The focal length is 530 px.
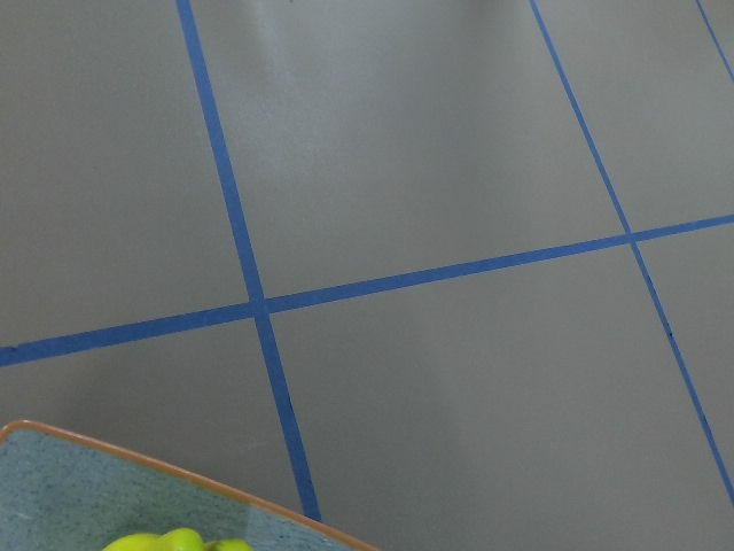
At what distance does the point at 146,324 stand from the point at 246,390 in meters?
0.071

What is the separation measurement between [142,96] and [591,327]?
410 millimetres

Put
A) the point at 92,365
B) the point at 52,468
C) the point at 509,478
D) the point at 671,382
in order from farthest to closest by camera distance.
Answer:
the point at 671,382, the point at 509,478, the point at 92,365, the point at 52,468

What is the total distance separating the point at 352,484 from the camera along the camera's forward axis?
34.0 centimetres

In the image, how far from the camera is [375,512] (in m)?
0.341

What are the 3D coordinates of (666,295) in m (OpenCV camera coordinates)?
(0.310, 0.019, 0.549)

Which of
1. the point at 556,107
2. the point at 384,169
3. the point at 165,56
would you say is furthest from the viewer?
the point at 556,107

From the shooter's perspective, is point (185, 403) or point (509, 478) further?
point (509, 478)

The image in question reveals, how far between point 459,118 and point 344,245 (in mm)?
185

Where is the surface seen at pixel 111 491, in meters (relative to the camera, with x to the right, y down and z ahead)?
(-0.112, 0.094, 0.232)

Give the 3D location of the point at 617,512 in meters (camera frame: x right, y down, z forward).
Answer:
(0.204, 0.191, 0.432)

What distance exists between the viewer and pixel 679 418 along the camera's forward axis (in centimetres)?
50.0

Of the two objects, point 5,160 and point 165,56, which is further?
point 165,56

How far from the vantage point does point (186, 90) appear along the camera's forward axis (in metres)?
0.369

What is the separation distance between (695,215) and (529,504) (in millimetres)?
422

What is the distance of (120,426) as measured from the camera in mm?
290

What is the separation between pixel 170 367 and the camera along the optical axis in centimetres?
31.1

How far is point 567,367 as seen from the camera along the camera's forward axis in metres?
0.455

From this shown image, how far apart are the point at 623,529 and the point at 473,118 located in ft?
1.226

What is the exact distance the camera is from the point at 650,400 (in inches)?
19.29

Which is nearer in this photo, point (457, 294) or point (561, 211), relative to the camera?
point (457, 294)

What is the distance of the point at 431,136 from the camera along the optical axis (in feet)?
1.523

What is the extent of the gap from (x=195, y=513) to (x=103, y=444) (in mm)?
53
